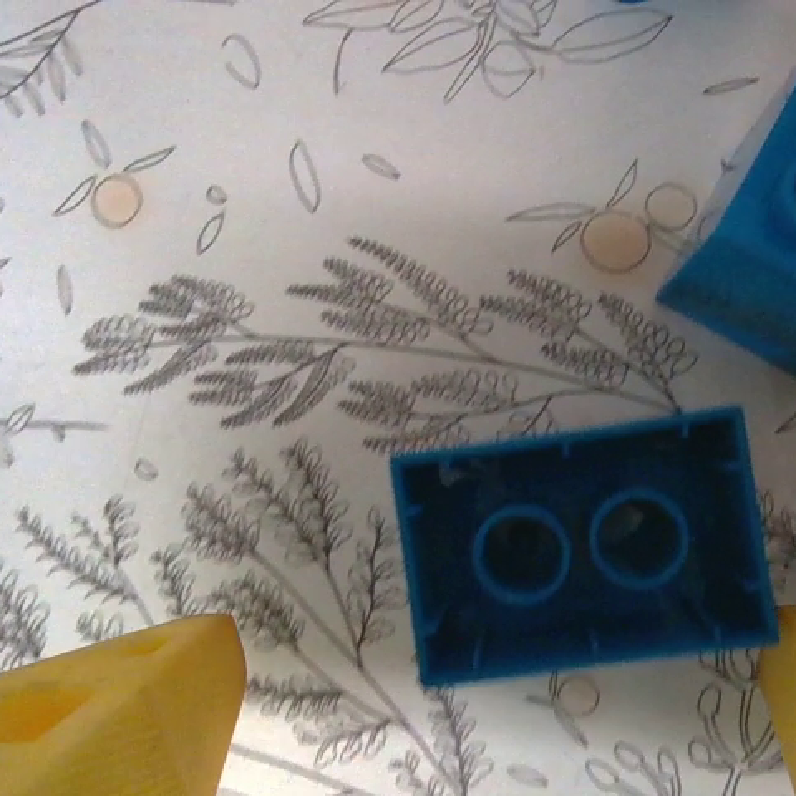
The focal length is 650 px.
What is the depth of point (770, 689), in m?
0.092
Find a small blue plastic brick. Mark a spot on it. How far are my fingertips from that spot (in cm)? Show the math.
Where the fingertips would meet: pixel (502, 644), depth ~ 9.3 cm
Small blue plastic brick: pixel (594, 546), depth ~ 8.7 cm
Ahead = object depth - fingertip depth = 8.7 - 9.3 = -0.6 cm
Right of the fingertips ~ 1.2 cm
Down from the fingertips ~ -1.6 cm
Straight-line distance = sqrt(ahead**2 + right**2 + down**2) = sqrt((-0.6)**2 + 1.2**2 + (-1.6)**2) = 2.1 cm
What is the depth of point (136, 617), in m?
0.112
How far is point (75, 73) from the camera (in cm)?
11.8
